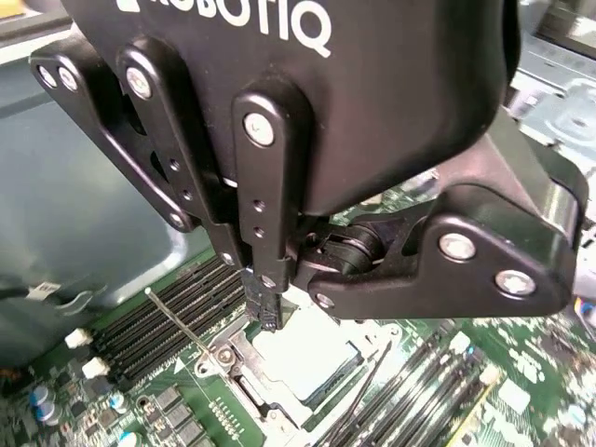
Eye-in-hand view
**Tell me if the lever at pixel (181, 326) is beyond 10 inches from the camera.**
no

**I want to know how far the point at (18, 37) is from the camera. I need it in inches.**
4.3

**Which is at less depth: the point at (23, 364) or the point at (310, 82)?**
point at (310, 82)

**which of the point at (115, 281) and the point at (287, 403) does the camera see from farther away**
point at (115, 281)

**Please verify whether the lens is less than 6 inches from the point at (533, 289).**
yes

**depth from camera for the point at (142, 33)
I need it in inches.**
2.9

